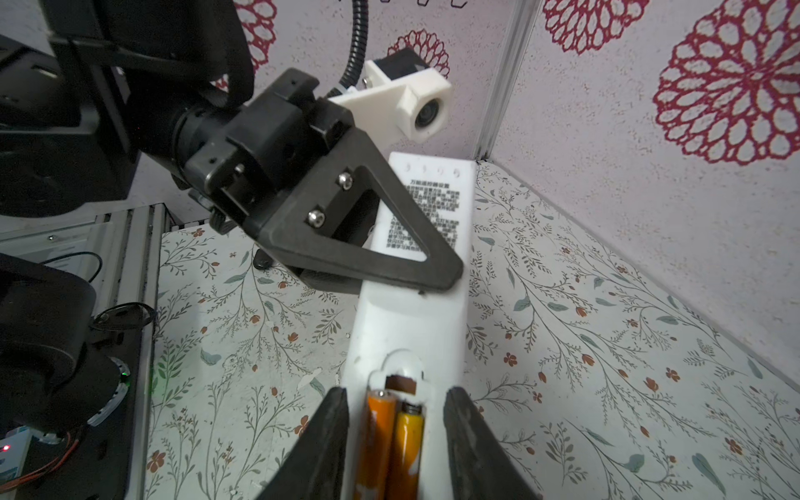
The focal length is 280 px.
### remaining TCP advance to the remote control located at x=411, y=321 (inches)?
1.1

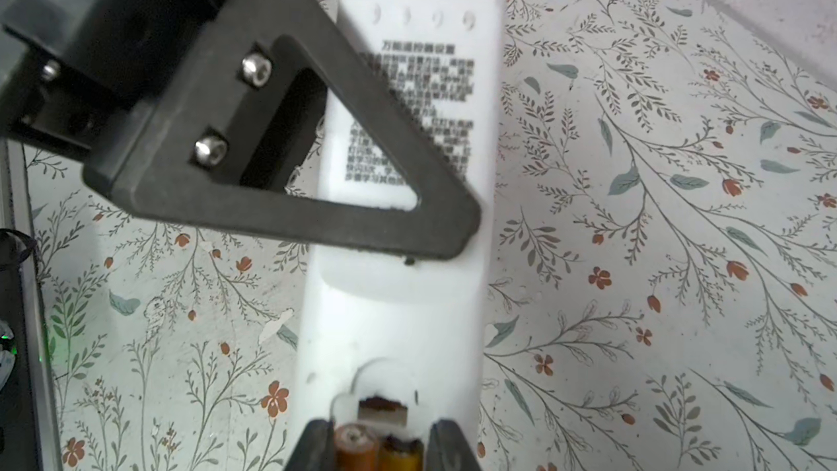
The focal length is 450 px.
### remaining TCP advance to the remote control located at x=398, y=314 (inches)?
1.0

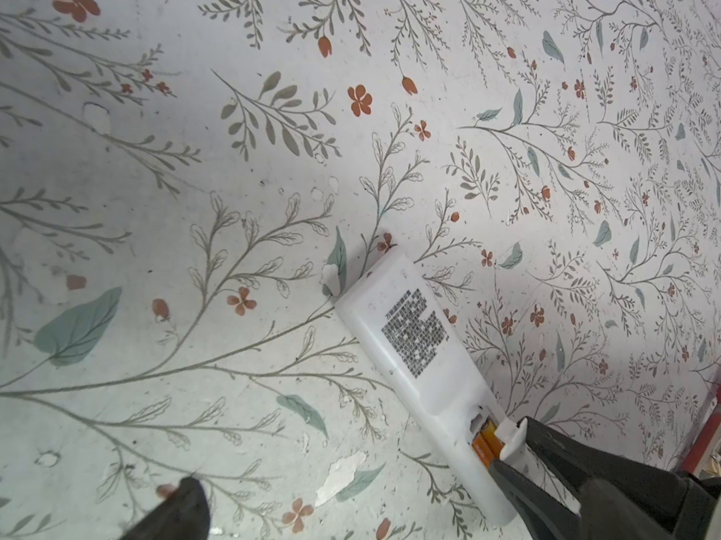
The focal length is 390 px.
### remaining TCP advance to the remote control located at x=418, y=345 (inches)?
4.6

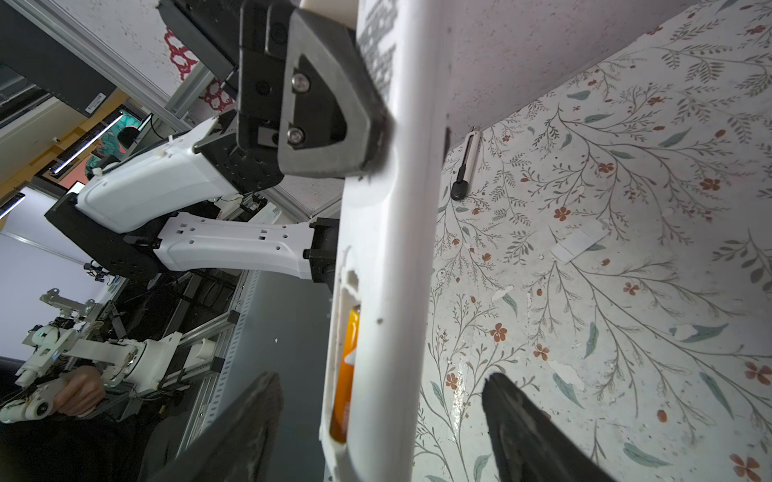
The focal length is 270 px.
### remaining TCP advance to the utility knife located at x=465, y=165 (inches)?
16.2

